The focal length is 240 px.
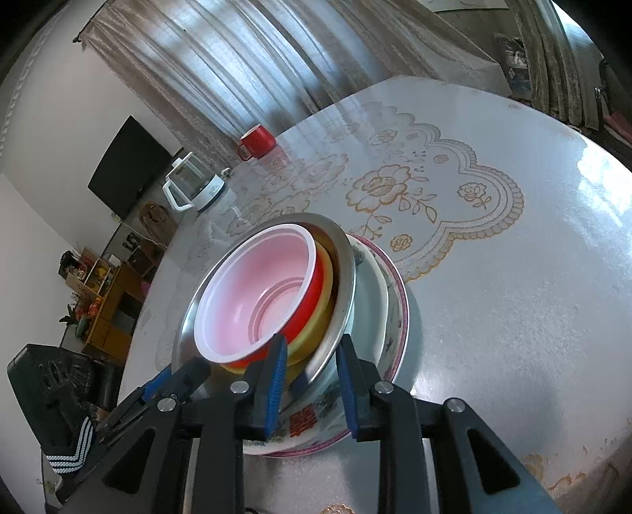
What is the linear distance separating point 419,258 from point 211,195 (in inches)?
25.54

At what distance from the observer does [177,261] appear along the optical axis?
55.9 centimetres

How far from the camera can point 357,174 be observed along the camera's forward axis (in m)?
0.322

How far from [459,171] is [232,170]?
0.737 metres

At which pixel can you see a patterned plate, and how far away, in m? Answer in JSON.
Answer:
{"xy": [399, 316], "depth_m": 0.146}

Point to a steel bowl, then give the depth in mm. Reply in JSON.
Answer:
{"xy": [344, 277], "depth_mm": 133}

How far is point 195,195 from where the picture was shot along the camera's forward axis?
65.0cm

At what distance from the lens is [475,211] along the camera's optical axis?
7.20 inches

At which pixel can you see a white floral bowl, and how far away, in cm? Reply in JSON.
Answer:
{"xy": [369, 301], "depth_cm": 15.2}

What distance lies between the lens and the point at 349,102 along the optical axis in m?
0.591

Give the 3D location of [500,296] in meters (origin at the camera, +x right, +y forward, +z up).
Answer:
(0.136, 0.136, -0.015)

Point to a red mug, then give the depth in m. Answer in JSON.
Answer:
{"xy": [257, 142], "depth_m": 0.636}

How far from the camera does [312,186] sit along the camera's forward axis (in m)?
0.371

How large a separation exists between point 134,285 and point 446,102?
3.278 m

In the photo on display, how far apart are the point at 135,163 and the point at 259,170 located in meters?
1.910

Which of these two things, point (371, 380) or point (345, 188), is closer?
point (371, 380)

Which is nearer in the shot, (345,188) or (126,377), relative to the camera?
(345,188)

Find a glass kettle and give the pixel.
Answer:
(194,184)

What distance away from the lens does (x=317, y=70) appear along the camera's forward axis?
125.7 cm

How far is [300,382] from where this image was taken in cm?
10.9

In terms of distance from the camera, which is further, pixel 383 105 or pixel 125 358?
pixel 125 358

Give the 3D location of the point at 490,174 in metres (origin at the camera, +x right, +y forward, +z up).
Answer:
(0.194, 0.192, 0.108)
